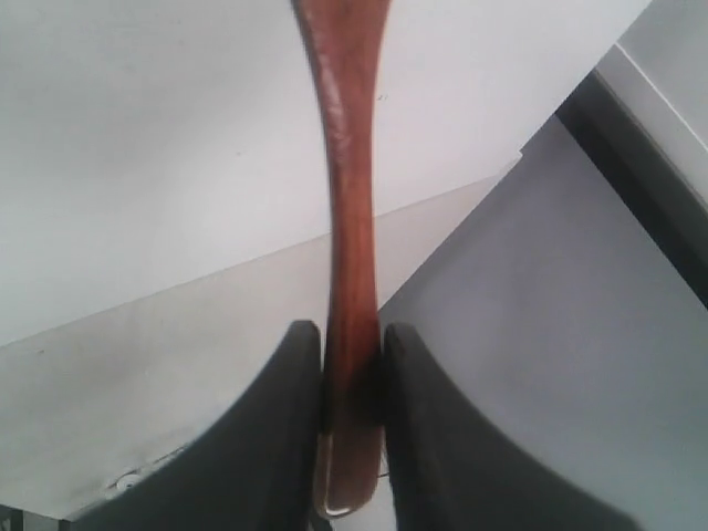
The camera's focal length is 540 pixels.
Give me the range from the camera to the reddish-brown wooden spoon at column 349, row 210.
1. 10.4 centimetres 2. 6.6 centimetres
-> 1. 10.4 centimetres
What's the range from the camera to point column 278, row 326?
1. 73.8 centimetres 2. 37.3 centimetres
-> 1. 73.8 centimetres
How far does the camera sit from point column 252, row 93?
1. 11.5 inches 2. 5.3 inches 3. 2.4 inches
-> 1. 11.5 inches
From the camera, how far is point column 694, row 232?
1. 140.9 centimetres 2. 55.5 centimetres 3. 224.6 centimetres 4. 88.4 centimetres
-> 4. 88.4 centimetres
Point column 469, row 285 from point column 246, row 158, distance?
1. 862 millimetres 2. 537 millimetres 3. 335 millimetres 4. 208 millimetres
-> 1. 862 millimetres
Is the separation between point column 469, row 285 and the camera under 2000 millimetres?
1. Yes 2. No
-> 1. Yes
